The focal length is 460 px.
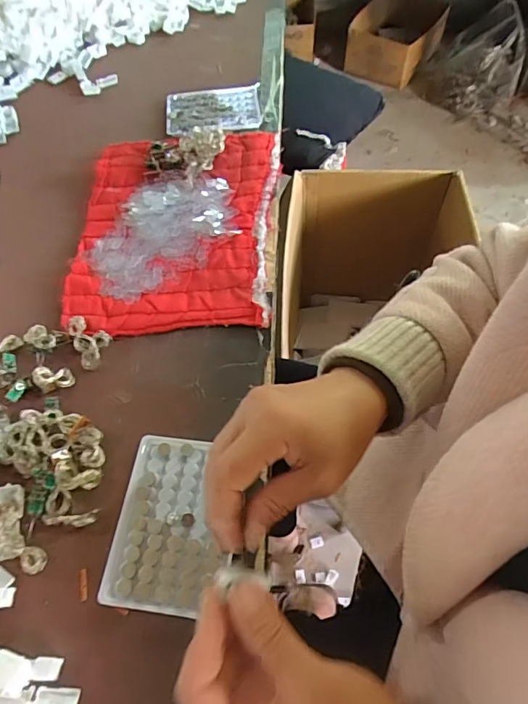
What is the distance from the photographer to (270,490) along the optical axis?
26.2cm

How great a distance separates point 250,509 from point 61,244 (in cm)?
41.3

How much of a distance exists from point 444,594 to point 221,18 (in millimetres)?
941

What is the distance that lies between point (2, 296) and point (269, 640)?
1.490 feet

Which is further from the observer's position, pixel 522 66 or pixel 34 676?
pixel 522 66

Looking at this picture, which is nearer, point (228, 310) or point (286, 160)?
point (228, 310)

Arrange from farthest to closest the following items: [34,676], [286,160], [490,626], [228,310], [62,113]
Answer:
[286,160], [62,113], [228,310], [34,676], [490,626]

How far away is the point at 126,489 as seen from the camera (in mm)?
386

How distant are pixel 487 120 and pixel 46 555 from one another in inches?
80.88

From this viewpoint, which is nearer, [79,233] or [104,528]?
[104,528]

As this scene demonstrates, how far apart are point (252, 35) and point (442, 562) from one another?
35.92 inches

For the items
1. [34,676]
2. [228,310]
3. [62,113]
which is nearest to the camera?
[34,676]

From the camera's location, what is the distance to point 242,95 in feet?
2.159

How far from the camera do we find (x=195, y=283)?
0.487 m

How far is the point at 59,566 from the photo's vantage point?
14.04 inches

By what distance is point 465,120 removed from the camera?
1791 mm

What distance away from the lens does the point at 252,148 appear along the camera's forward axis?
1.953ft

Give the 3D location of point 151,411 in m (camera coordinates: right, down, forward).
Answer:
(-0.103, 0.054, 0.419)

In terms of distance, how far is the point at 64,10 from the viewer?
2.471ft

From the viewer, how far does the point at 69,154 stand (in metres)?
0.618

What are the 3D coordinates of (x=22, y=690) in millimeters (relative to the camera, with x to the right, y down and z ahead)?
(-160, 224, 302)

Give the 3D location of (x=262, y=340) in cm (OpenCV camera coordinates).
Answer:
(-0.1, -1.1, 45.4)

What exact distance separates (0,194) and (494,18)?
1.949m
